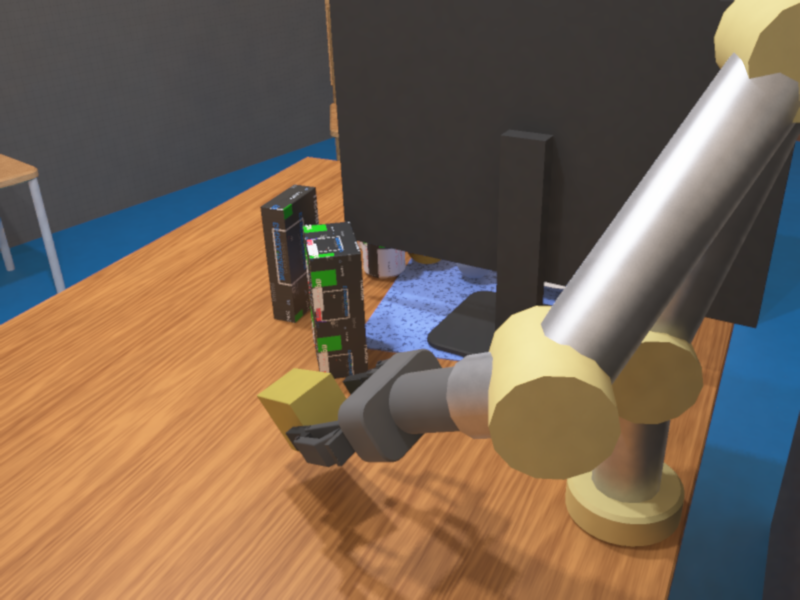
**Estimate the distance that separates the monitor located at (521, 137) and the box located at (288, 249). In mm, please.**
The box located at (288, 249) lies at a distance from the monitor located at (521, 137) of about 349 mm.

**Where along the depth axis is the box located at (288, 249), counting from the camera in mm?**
Measured from the camera, the box located at (288, 249) is 1063 mm away.

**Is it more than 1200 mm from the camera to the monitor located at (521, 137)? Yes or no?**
no

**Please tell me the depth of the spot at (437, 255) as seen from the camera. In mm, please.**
The spot at (437, 255) lies at roughly 1071 mm from the camera.

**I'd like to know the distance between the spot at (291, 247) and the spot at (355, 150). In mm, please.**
Between the spot at (291, 247) and the spot at (355, 150), the distance is 157 mm.

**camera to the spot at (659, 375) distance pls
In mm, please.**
The spot at (659, 375) is at a depth of 646 mm.

